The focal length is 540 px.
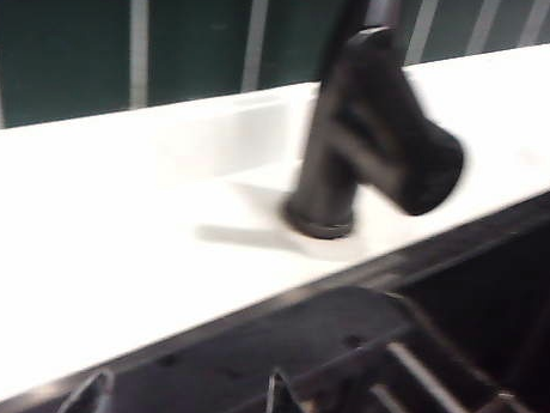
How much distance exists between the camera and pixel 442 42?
444mm

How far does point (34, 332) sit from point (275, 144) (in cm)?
19.6

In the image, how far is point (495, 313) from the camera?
1.306ft

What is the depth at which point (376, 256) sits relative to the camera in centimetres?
31.6

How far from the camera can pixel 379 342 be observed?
26.2cm

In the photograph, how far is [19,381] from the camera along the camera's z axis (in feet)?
0.722

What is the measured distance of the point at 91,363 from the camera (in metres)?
0.232

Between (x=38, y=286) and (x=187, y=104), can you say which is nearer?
(x=38, y=286)

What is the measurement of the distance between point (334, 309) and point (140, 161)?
14.0cm

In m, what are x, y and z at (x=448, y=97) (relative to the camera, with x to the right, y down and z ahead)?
(0.151, -0.095, 0.478)

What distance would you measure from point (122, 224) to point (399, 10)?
0.189m

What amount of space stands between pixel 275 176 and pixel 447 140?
0.484 feet

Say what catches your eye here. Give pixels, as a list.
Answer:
- faucet (371,133)

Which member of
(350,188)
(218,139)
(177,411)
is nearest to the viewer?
(177,411)

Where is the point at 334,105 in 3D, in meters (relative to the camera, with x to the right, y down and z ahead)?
(0.031, -0.052, 0.282)

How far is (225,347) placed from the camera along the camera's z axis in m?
0.243

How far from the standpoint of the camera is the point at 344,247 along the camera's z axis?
324 mm

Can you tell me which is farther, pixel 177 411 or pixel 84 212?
pixel 84 212
